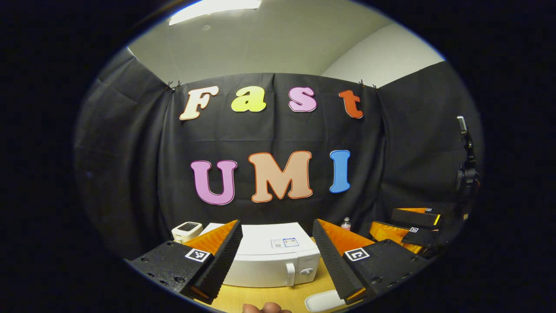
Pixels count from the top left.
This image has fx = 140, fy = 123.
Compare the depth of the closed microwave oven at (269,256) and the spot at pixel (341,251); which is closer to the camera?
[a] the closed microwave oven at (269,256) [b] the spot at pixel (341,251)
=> b
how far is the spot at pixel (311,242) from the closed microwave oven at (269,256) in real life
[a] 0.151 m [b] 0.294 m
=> a
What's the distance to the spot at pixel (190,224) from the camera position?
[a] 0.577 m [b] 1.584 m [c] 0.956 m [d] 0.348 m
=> a
